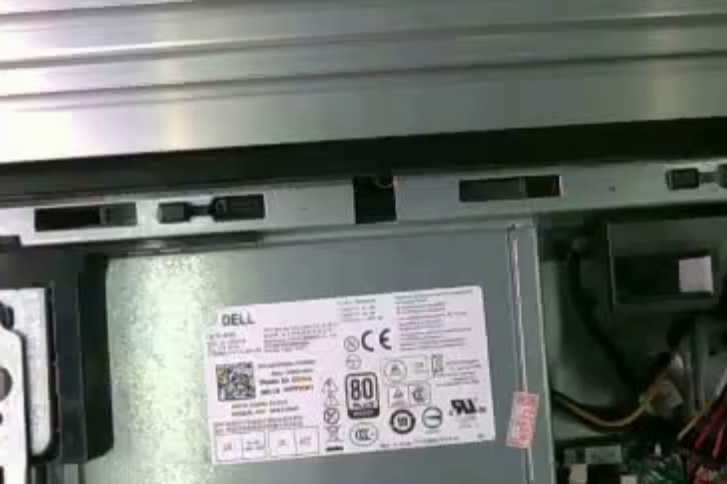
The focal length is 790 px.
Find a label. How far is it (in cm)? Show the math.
Location: (354, 373)
Edge pixels: (205, 388), (488, 363)
Span in pixels = sqrt((488 - 205)**2 + (388 - 363)**2) = 284 px
True span ~ 7.7 cm
Depth = focal length * true span / span in pixels = 790 * 7.7 / 284 = 21.4 cm
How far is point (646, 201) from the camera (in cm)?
21.0
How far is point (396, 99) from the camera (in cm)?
37.7
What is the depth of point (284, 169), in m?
0.206
